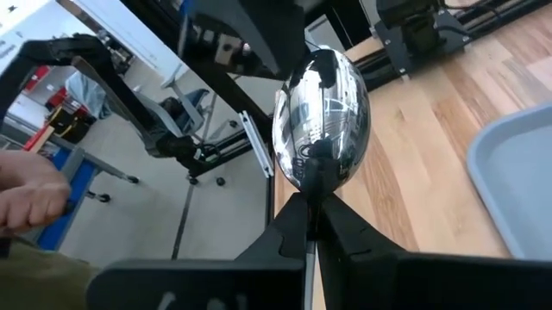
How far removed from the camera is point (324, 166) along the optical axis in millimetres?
98

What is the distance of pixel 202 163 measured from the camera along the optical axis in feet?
2.490

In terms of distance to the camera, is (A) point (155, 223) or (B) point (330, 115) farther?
(A) point (155, 223)

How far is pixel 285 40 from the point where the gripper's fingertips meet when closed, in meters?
0.080

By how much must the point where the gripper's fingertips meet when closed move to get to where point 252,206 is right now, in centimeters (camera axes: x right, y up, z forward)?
(-18.8, -31.9, 177.5)

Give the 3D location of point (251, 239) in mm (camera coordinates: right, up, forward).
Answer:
(-167, -516, 1717)

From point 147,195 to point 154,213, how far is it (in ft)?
1.339

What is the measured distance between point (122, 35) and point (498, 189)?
14.616ft

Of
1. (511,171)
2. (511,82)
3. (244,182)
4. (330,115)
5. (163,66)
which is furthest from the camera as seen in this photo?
(163,66)

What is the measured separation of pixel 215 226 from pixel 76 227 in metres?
2.699

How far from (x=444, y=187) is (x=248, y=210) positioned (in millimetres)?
1584

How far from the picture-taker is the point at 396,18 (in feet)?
1.514

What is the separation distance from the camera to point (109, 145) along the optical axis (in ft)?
15.446

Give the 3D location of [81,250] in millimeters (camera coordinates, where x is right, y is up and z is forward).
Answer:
(-2208, -1052, 3080)

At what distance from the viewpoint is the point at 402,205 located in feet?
1.355

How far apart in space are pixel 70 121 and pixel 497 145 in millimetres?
5865

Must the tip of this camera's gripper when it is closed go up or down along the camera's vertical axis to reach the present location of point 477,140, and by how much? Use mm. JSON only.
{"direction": "up", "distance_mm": 40}

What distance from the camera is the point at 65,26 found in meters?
4.559

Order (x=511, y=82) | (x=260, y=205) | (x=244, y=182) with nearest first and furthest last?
(x=511, y=82)
(x=260, y=205)
(x=244, y=182)

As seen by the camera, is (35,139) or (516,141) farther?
(35,139)

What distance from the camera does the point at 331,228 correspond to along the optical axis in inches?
2.94

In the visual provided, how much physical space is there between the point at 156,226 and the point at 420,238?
2483 millimetres

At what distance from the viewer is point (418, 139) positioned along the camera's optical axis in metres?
0.456

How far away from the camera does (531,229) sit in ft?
1.018

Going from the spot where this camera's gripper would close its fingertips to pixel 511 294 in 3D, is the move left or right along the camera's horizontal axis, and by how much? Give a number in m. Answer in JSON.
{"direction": "right", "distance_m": 0.018}

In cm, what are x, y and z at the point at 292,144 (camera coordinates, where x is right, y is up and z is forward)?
(0.5, 0.5, 10.4)

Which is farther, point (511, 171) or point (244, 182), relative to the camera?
point (244, 182)
